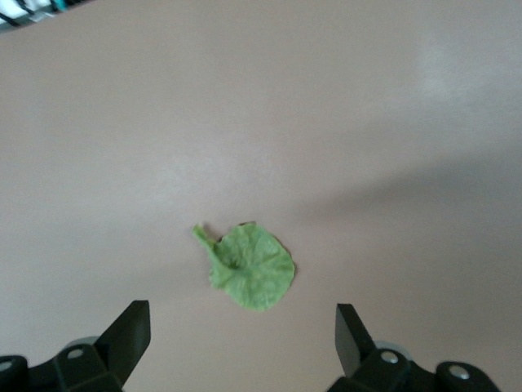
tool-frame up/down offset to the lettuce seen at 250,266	2 in down.
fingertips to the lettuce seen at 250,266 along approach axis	10 in.
